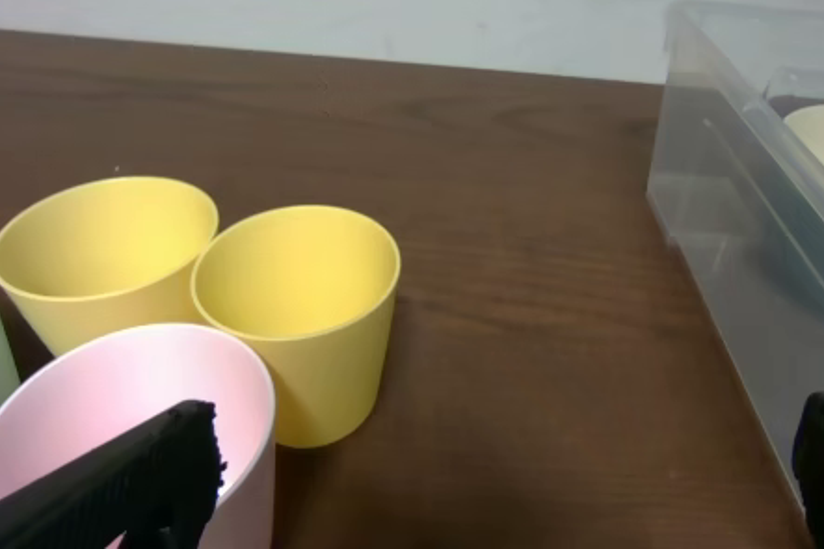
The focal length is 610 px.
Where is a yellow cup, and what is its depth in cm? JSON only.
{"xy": [298, 270], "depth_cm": 27.4}
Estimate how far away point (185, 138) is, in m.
0.451
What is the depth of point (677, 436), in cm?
28.9
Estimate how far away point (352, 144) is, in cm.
47.0
